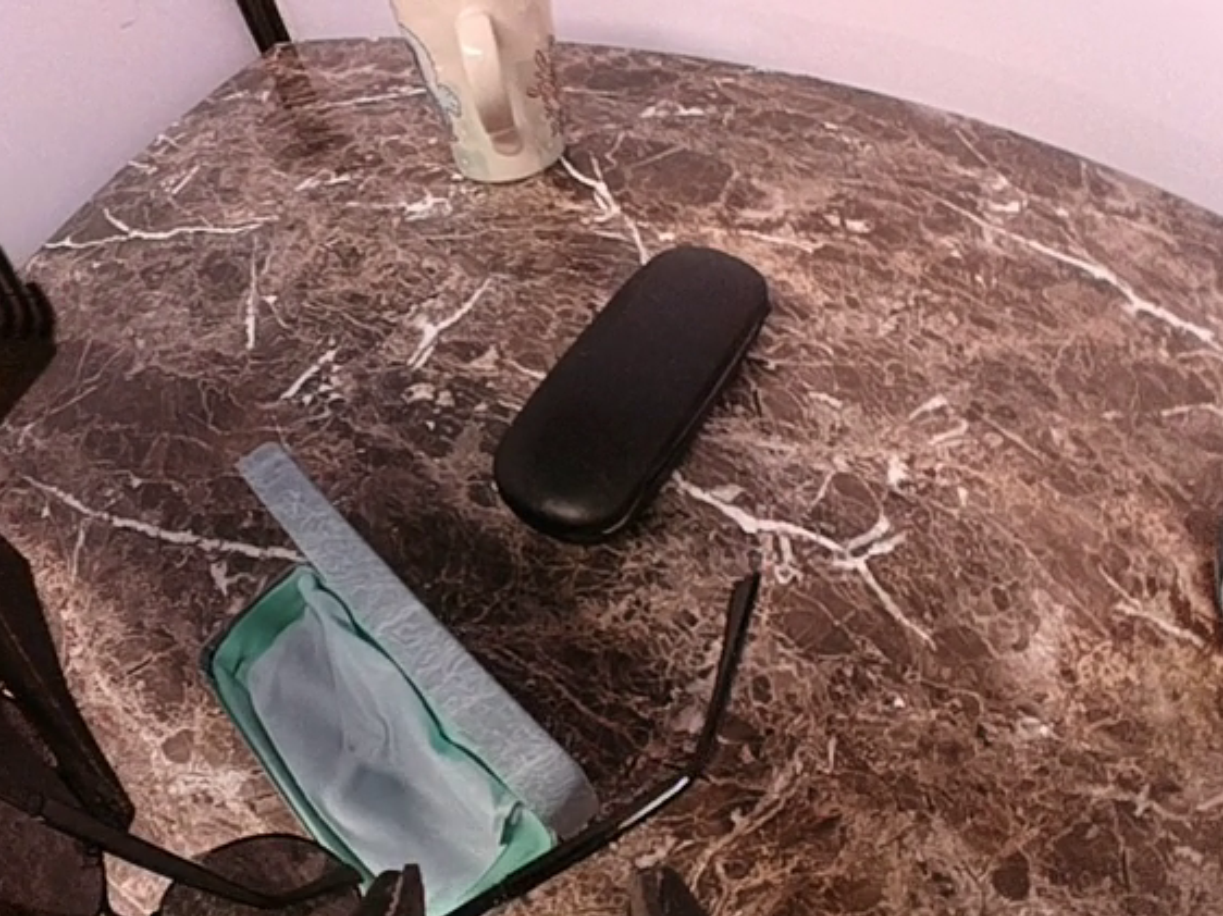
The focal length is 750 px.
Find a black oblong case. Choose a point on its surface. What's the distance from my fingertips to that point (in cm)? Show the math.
Where the fingertips would meet: pixel (526, 902), depth ≈ 9.4 cm
Black oblong case: pixel (603, 429), depth ≈ 28.7 cm
Forward = object depth − fingertip depth = 28.7 − 9.4 = 19.3 cm
Right of the fingertips ≈ 3.1 cm
Down from the fingertips ≈ -8.8 cm
Total distance = √(forward² + right² + down²) = √(19.3² + 3.1² + (-8.8)²) = 21.4 cm
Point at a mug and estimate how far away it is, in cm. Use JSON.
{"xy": [484, 53], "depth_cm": 32.0}
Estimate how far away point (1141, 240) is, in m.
0.325
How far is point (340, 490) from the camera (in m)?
0.340
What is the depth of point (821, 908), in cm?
21.4
